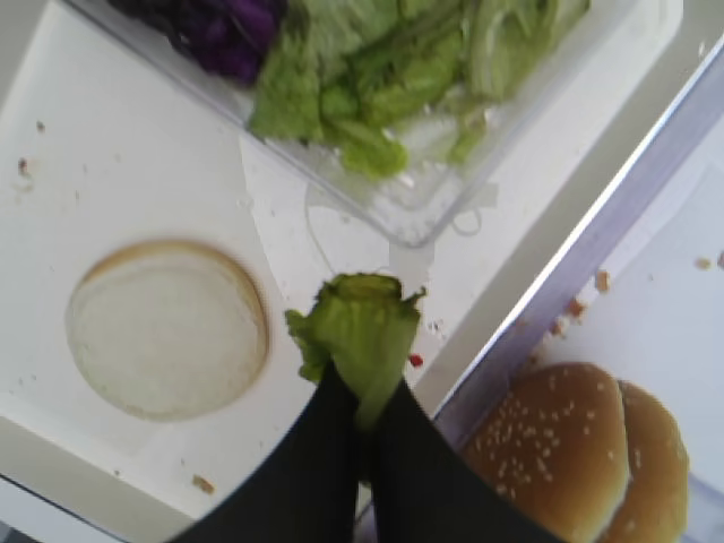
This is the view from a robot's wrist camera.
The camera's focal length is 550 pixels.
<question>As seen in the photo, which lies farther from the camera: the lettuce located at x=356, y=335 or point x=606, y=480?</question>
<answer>My answer is point x=606, y=480.</answer>
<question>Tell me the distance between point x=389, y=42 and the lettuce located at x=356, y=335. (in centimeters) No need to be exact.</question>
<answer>Just about 14 centimeters.</answer>
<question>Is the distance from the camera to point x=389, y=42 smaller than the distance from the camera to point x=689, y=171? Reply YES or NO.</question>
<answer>YES</answer>
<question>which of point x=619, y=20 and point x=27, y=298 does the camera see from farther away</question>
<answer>Looks like point x=27, y=298.</answer>
